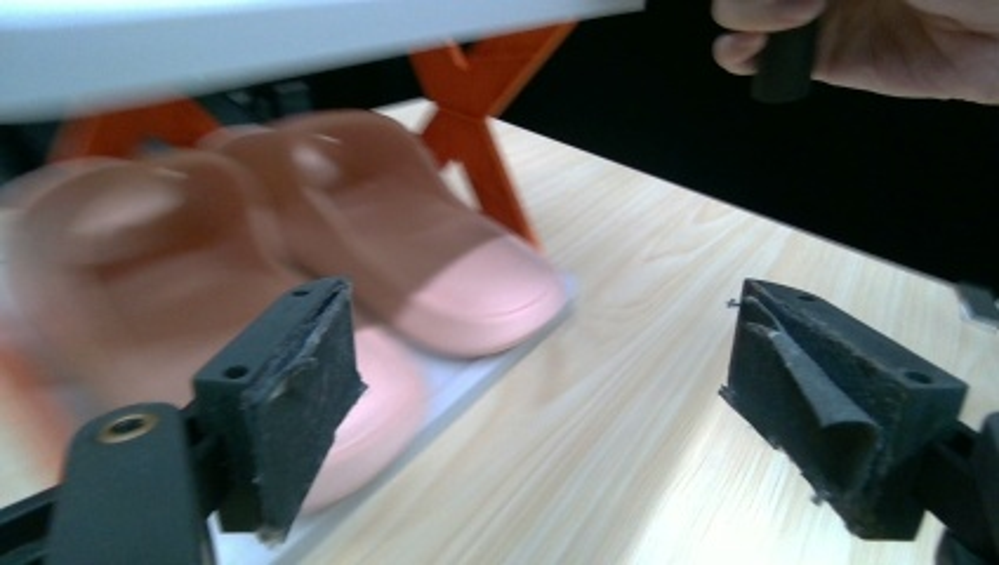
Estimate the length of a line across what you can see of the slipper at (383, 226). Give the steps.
Physical size ≈ 15.8 cm
Edge pixels: (279, 127), (510, 346)
Apparent size = √((510 - 279)² + (346 - 127)²) = 318 px
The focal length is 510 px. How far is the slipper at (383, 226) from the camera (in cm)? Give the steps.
Depth = focal length · physical size / apparent size = 510 · 15.8 / 318 = 25.3 cm
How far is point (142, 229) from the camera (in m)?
0.224
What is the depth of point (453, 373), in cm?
24.1
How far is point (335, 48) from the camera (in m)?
0.107
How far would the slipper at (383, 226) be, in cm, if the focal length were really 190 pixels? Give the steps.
Depth = focal length · physical size / apparent size = 190 · 15.8 / 318 = 9.4 cm
